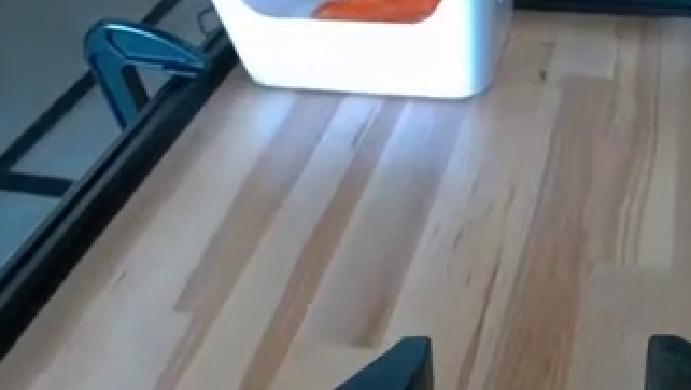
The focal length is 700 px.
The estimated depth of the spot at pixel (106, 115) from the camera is 221.3 cm.
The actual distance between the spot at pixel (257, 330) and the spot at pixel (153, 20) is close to 246.4 cm.
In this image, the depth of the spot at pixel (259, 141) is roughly 47.5 cm.
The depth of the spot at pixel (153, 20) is 265.0 cm.
